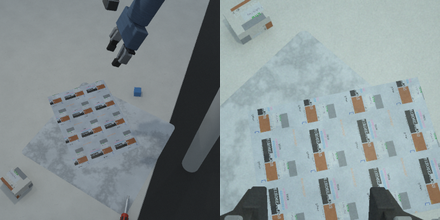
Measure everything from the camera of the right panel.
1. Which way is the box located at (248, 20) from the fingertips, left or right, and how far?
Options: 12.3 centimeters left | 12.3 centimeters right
12.3 centimeters left
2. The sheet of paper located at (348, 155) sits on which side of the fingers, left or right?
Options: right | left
right
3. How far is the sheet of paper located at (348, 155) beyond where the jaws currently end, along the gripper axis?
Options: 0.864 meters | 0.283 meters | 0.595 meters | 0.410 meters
0.283 meters
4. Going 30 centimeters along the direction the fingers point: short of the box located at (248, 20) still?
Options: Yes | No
Yes
